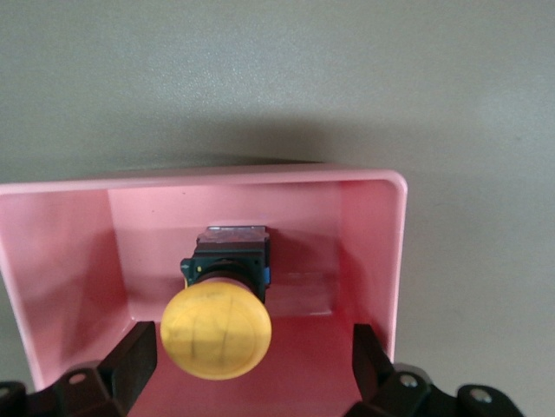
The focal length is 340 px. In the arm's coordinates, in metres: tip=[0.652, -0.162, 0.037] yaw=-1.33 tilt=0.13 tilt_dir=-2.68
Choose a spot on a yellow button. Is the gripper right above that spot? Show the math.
Yellow button: pixel (217, 326)
Spot straight below the gripper: (259, 294)
Offset right in the picture: about -0.012 m
Offset up in the picture: about 0.033 m (measured in the arm's xy plane; from this camera angle, the point appears below the landing spot)
Picture right, in the arm's axes = (cos(yaw), sin(yaw)) = (cos(-1.33), sin(-1.33)) = (0.238, -0.971)
Picture up, in the arm's axes = (-sin(yaw), cos(yaw)) = (0.971, 0.238)
Move = offset right * picture right + offset up * picture up = -0.012 * (0.238, -0.971) + 0.033 * (0.971, 0.238) = (0.029, 0.020) m
Goal = tip + move = (0.652, -0.162) + (0.029, 0.020) = (0.681, -0.142) m
Length of the move = sqrt(0.029^2 + 0.020^2) = 0.035 m
Lined up (within 0.02 m)? 0.035 >= 0.02, so no
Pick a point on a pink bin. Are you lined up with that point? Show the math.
Pink bin: pixel (93, 249)
Spot straight below the gripper: (259, 294)
Offset right in the picture: about -0.080 m
Offset up in the picture: about 0.039 m
Picture right, in the arm's axes = (cos(yaw), sin(yaw)) = (cos(-1.33), sin(-1.33)) = (0.238, -0.971)
Picture up, in the arm's axes = (-sin(yaw), cos(yaw)) = (0.971, 0.238)
Move = offset right * picture right + offset up * picture up = -0.080 * (0.238, -0.971) + 0.039 * (0.971, 0.238) = (0.019, 0.087) m
Goal = tip + move = (0.652, -0.162) + (0.019, 0.087) = (0.671, -0.075) m
Length of the move = sqrt(0.019^2 + 0.087^2) = 0.089 m
Lined up (within 0.02 m)? 0.089 >= 0.02, so no
